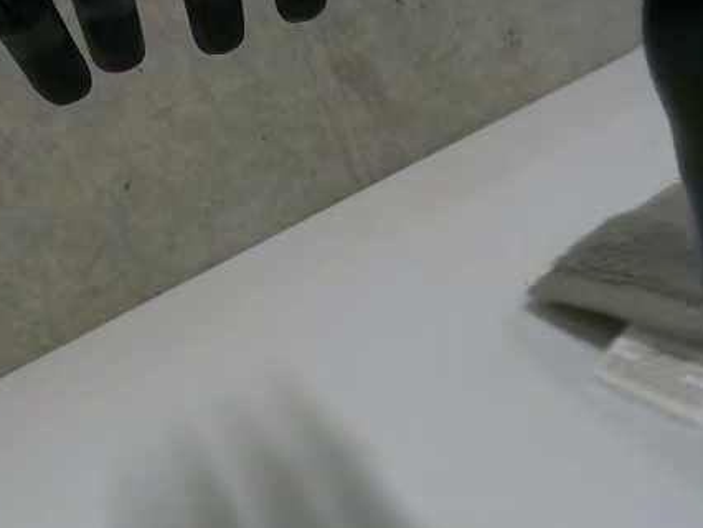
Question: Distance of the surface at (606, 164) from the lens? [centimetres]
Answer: About 48.2 centimetres.

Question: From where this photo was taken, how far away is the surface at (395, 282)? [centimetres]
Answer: About 42.6 centimetres.

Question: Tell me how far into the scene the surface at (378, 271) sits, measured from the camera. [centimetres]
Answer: About 45.2 centimetres.

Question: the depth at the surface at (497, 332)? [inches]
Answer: About 13.0 inches.

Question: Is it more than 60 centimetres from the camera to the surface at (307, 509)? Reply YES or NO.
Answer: NO.

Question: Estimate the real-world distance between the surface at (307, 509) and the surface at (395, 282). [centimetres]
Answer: About 19.6 centimetres.

